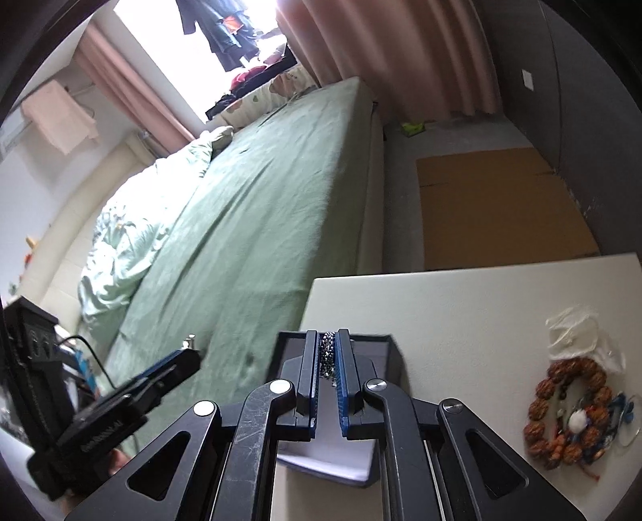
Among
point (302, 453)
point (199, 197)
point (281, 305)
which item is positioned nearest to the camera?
point (302, 453)

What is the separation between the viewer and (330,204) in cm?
43.4

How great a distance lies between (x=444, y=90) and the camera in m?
0.932

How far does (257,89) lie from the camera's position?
124.5cm

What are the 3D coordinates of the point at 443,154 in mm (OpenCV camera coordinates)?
(585, -595, 1003)

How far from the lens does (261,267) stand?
381 mm

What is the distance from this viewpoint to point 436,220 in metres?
0.816

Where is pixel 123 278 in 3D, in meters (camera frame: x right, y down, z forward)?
(-0.676, 0.009, 0.634)

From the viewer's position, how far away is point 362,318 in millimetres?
252

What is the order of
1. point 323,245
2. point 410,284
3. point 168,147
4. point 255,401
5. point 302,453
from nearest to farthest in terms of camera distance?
1. point 255,401
2. point 302,453
3. point 410,284
4. point 323,245
5. point 168,147

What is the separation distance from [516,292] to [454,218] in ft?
2.288

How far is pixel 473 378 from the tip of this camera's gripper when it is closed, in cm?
13.9

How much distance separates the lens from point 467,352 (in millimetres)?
182

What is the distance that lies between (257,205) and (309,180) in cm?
13.2

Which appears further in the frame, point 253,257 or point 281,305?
point 253,257

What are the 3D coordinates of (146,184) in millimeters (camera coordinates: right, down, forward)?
(-887, -457, 938)

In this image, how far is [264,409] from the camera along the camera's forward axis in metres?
0.063

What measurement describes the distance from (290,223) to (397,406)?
392 millimetres

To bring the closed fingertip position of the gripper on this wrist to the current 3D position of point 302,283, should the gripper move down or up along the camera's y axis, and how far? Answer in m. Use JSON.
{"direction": "up", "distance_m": 0.026}

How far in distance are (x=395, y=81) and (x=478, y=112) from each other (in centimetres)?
58.9

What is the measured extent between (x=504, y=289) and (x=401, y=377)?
131 mm

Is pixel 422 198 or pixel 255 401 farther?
pixel 422 198

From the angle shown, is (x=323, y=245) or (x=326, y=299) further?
(x=323, y=245)

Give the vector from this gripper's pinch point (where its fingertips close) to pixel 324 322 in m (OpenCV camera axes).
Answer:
(-0.001, 0.015, 0.141)

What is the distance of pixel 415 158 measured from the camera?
42.49 inches

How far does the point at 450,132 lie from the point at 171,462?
1.528 m

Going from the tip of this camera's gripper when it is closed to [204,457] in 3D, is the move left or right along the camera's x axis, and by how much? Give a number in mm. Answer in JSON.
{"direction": "left", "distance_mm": 30}
